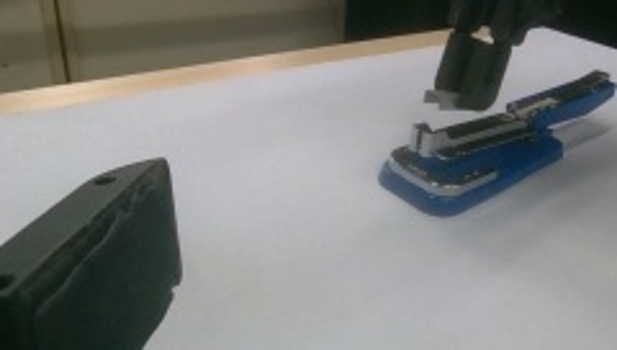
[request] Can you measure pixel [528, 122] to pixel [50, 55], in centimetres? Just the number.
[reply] 109.1
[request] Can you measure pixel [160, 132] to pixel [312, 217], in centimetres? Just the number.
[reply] 13.6
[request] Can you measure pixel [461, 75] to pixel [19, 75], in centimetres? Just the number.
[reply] 111.2
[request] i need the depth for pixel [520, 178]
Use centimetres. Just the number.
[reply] 33.7
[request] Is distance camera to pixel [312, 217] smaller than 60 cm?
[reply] Yes.
